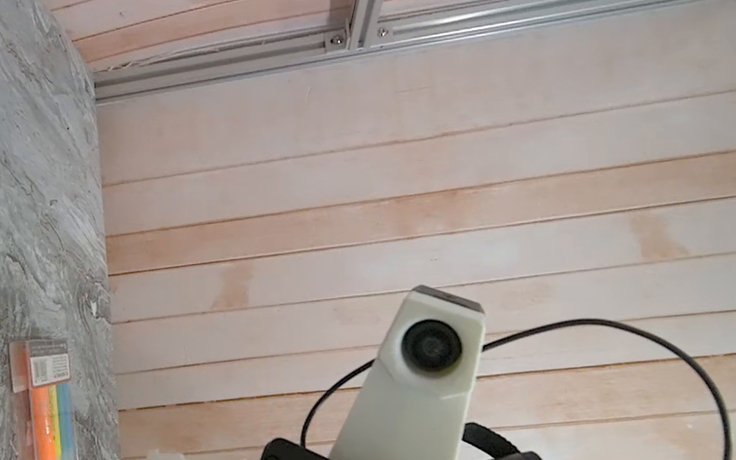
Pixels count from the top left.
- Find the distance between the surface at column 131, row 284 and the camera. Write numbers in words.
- Seventy-seven centimetres
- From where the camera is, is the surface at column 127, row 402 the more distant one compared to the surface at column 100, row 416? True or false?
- True
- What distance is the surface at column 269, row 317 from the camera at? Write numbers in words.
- Eighty centimetres
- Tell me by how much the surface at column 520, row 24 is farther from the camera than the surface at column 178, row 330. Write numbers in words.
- Fourteen centimetres
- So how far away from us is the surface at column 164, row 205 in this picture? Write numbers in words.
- Eighty centimetres
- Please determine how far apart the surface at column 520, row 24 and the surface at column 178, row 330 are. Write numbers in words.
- Sixty-one centimetres
